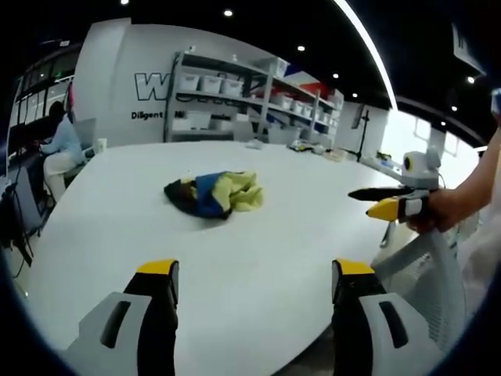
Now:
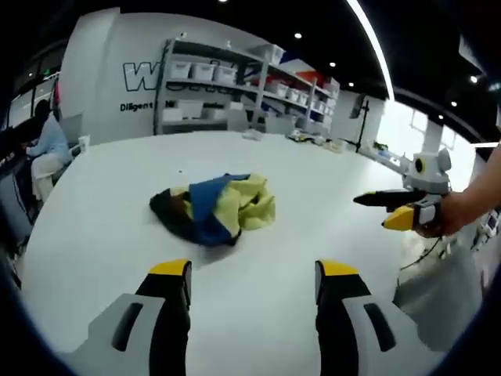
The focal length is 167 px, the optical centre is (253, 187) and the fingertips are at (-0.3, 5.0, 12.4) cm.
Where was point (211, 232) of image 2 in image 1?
[209, 205]
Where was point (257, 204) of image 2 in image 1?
[247, 192]
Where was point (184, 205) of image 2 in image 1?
[191, 190]
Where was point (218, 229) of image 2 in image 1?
[213, 204]
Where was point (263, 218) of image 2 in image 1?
[251, 203]
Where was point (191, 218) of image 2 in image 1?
[195, 198]
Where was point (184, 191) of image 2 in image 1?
[191, 180]
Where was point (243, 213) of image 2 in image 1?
[235, 198]
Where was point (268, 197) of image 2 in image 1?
[257, 187]
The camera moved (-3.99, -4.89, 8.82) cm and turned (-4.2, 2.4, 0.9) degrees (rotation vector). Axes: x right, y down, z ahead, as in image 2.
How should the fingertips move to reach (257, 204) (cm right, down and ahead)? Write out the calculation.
In image 1: (247, 192)
Lens distortion: small
Without the rotation = (247, 192) rotated by (4.2, -2.4, -0.9) degrees = (240, 180)
Parallax in y = 180 - 204 = -24 px
Pixels from centre = 180 - 187 = -7 px
Depth = (focal length * move down - pixels from centre * move ahead) / parallax = (167 * (-4.89) - (-7) * 8.82) / (-24) = (-816.63 - (-61.74)) / (-24) = -754.89 / (-24) = 31.5 cm
Right of the camera ≈ 0.8 cm
Down from the camera ≈ 3.0 cm
From the fingertips = (right, down, depth) - fingertips = (0.8, 3.0, 31.5) - (-0.3, 5.0, 12.4) = (1.1, -2.0, 19.1) cm
If I closed now, would that point be between the fingertips? no
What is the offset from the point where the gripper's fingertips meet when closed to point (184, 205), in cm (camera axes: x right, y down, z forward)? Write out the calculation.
In image 1: (191, 190)
Lens distortion: too large to triangulate
Depth ≈ 26.6 cm
Right of the camera ≈ -11.8 cm
Down from the camera ≈ 3.0 cm
From the fingertips = (right, down, depth) - fingertips = (-11.8, 3.0, 26.6) - (-0.3, 5.0, 12.4) = (-11.5, -2.0, 14.2) cm
If I closed now, would that point be between the fingertips? no
